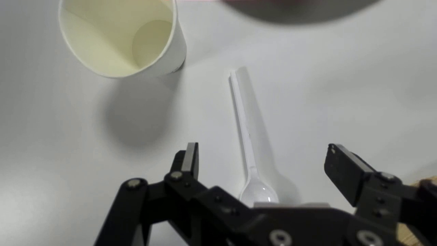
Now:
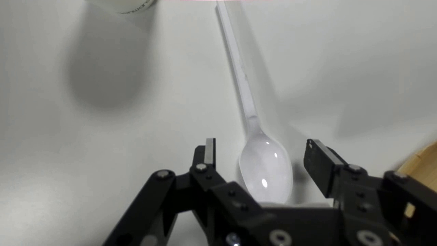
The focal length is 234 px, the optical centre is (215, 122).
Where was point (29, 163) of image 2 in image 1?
[57, 188]
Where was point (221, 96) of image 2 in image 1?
[228, 147]
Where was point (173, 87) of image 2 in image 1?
[190, 136]
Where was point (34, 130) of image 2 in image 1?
[65, 160]
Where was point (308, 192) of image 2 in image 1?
hidden
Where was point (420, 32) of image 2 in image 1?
[383, 114]
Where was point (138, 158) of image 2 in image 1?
hidden
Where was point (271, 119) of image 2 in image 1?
[267, 169]
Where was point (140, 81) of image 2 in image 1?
[162, 128]
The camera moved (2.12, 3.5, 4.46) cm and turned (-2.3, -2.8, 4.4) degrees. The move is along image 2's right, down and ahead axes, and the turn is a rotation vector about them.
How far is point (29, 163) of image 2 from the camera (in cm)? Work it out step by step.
Same point in image 1: (57, 188)
Lens distortion: small
With the camera's turn undone = (57, 188) rotated by (2.3, 2.8, -4.4) degrees = (80, 187)
Disparity in x = 80 - 29 = 51 px
Pixels from centre = 80 - 215 = -135 px
Depth = (focal length * move right - pixels from centre * move ahead) / disparity = (234 * 2.12 - (-135) * 4.46) / 51 = (496.08 - (-602.1)) / 51 = 1098.18 / 51 = 21.5 cm
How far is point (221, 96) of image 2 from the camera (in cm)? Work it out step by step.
Same point in image 1: (228, 147)
Lens distortion: small
With the camera's turn undone = (228, 147) rotated by (2.3, 2.8, -4.4) degrees = (241, 136)
Disparity in y = 136 - 96 = 40 px
Pixels from centre = 136 - 122 = 14 px
Depth = (focal length * move down - pixels from centre * move ahead) / disparity = (234 * 3.5 - 14 * 4.46) / 40 = (819 - 62.44) / 40 = 756.56 / 40 = 18.9 cm
